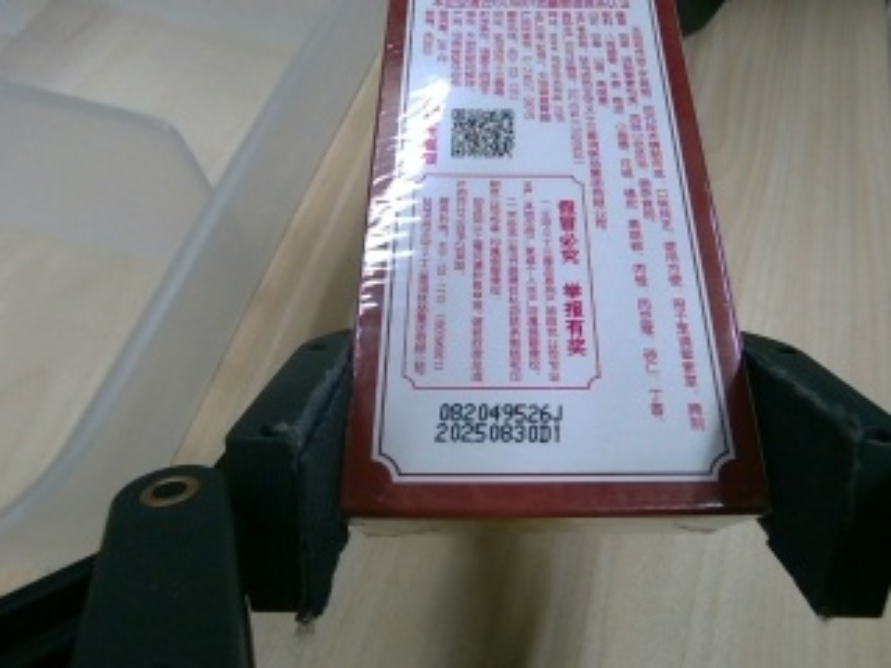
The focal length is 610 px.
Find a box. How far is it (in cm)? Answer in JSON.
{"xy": [552, 410], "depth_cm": 7.5}
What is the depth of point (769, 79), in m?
0.24
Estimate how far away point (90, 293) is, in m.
0.17
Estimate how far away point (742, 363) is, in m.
0.08
